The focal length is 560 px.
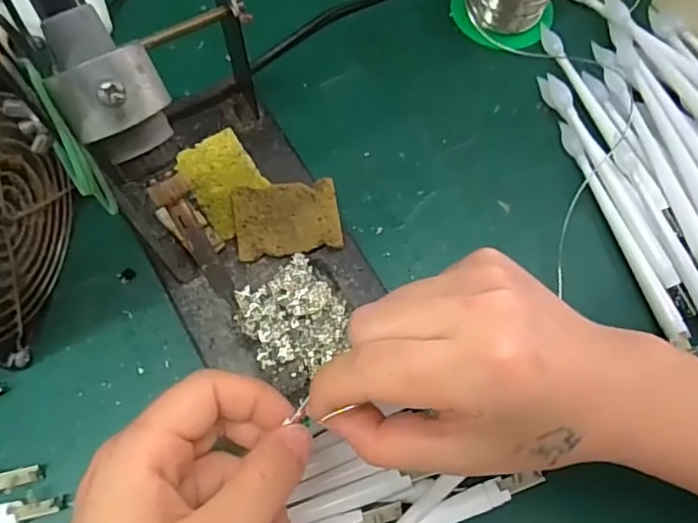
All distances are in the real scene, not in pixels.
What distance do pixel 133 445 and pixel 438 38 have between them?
30.7 cm

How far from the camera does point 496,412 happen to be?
0.169 meters

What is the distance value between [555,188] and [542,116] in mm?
50

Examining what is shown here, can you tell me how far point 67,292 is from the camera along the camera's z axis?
11.99 inches

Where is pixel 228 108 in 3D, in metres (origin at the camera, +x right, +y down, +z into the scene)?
(-0.072, -0.091, 0.332)

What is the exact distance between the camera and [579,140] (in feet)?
1.105

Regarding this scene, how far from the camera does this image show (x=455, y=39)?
0.370 m

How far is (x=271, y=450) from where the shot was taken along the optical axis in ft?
0.635

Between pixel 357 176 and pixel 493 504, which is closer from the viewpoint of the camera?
pixel 493 504

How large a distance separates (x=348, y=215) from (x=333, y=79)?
9.2 centimetres

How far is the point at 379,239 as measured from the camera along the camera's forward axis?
1.057 ft

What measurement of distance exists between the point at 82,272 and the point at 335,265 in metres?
0.138

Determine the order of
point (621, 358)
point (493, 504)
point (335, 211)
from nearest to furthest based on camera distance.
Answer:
point (621, 358)
point (493, 504)
point (335, 211)

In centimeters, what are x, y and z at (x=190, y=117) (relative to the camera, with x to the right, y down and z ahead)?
(-9.4, -8.5, 33.0)

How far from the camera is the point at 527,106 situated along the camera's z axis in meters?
0.355

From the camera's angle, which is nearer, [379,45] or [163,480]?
[163,480]

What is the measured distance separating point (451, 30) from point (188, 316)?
9.85 inches

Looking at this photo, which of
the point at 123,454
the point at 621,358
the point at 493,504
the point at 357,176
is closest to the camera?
the point at 123,454

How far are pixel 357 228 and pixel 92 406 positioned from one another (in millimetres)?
168

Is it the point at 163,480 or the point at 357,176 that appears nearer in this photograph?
the point at 163,480

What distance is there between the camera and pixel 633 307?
0.317 meters

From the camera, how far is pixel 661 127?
0.336 meters

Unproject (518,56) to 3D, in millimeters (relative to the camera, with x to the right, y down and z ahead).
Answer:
(111, -134, 366)
